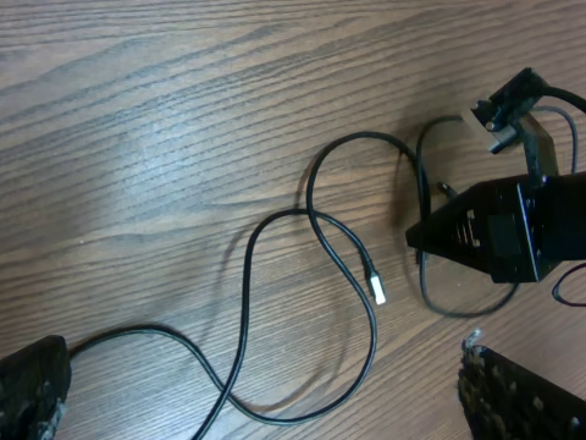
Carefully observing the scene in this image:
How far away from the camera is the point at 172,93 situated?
0.27 metres

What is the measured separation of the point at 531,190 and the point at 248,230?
0.643ft

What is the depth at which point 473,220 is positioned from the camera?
0.30 metres

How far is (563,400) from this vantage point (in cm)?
6.9

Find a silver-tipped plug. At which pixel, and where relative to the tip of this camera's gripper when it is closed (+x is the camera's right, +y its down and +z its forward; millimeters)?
(377,291), offset (80, 29, 261)

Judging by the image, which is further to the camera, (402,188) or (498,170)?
(498,170)

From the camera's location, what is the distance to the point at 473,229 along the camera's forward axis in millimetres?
301

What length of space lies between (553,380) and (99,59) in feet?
1.90

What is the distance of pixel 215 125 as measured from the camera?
11.33 inches

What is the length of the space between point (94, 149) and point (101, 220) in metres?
0.05

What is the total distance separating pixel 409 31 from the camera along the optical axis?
355mm

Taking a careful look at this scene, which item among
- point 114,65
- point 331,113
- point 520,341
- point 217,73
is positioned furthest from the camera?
point 520,341

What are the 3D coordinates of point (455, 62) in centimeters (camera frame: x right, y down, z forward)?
(15.3, -14.8, 38.1)

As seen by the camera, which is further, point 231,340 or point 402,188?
point 402,188

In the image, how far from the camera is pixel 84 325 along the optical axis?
261 millimetres

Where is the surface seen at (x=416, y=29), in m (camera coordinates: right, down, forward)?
(0.110, -0.169, 0.358)

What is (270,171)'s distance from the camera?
1.015 feet

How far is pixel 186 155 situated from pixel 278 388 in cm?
20.2
